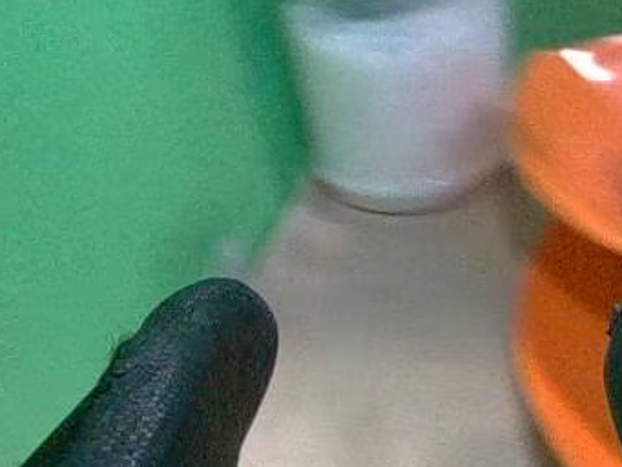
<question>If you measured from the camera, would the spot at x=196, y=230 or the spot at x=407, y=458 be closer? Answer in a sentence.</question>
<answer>That's the spot at x=407, y=458.</answer>
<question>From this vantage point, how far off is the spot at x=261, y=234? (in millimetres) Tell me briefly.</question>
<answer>Estimated at 351 mm.</answer>
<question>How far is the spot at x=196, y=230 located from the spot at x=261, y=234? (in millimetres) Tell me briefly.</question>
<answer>Around 52 mm, point to point.</answer>
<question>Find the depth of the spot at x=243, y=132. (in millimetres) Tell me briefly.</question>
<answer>About 339 mm from the camera.</answer>
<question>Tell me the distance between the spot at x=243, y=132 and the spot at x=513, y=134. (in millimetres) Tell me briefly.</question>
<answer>roughly 126 mm</answer>
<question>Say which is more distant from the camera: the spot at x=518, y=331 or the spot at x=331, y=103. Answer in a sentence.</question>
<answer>It would be the spot at x=331, y=103.</answer>
